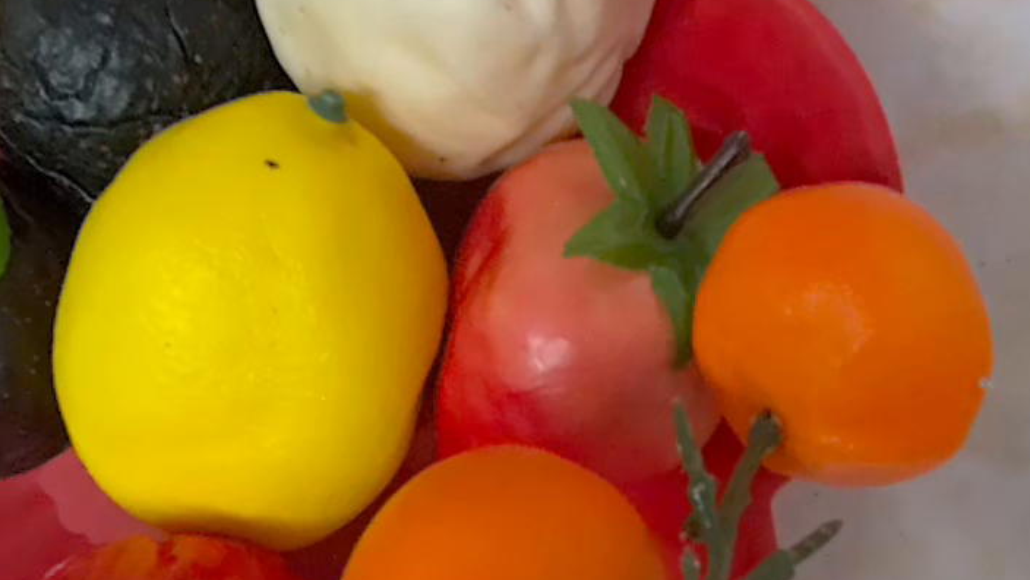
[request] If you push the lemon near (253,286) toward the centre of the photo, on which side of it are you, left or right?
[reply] Left
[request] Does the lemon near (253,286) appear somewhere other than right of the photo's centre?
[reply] Yes
